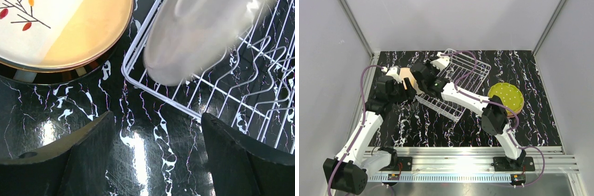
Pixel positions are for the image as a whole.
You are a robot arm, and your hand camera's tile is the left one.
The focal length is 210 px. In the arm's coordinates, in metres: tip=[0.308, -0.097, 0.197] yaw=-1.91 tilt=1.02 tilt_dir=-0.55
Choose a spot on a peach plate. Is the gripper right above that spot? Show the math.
Peach plate: at (71, 20)
Where the gripper would land: (121, 116)
Offset right in the image ≈ -0.075 m
Offset up in the image ≈ 0.119 m
Image right, in the arm's axes = (cos(yaw), sin(yaw)) = (cos(-1.91), sin(-1.91)) = (-0.333, -0.943)
Image up, in the arm's axes = (-sin(yaw), cos(yaw)) = (0.943, -0.333)
Move = offset right · image right + offset up · image up = -0.075 · (-0.333, -0.943) + 0.119 · (0.943, -0.333) = (0.137, 0.031) m
Target = tip + move = (0.308, -0.097) + (0.137, 0.031) = (0.445, -0.066) m
Distance to move = √(0.137² + 0.031²) = 0.140 m
Lined up (within 0.02 m)? 0.140 ≥ 0.02, so no
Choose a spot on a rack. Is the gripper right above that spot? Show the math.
Rack: at (267, 85)
Where the gripper would land: (121, 116)
Offset right in the image ≈ 0.296 m
Offset up in the image ≈ 0.065 m
Image right, in the arm's axes = (cos(yaw), sin(yaw)) = (cos(-1.91), sin(-1.91)) = (-0.333, -0.943)
Image up, in the arm's axes = (-sin(yaw), cos(yaw)) = (0.943, -0.333)
Move = offset right · image right + offset up · image up = 0.296 · (-0.333, -0.943) + 0.065 · (0.943, -0.333) = (-0.037, -0.301) m
Target = tip + move = (0.308, -0.097) + (-0.037, -0.301) = (0.271, -0.398) m
Distance to move = √((-0.037)² + (-0.301)²) = 0.303 m
Lined up (within 0.02 m)? 0.303 ≥ 0.02, so no
